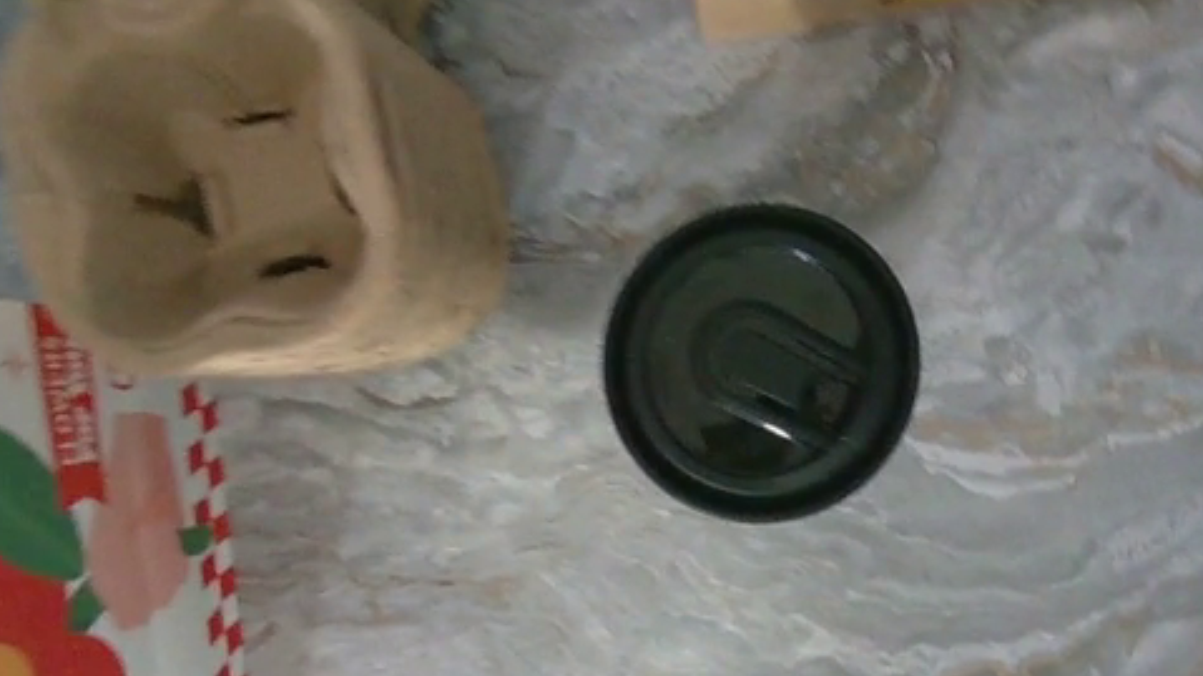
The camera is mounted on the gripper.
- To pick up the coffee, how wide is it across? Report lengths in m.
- Roughly 0.087 m.
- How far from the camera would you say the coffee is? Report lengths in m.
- Roughly 0.261 m.
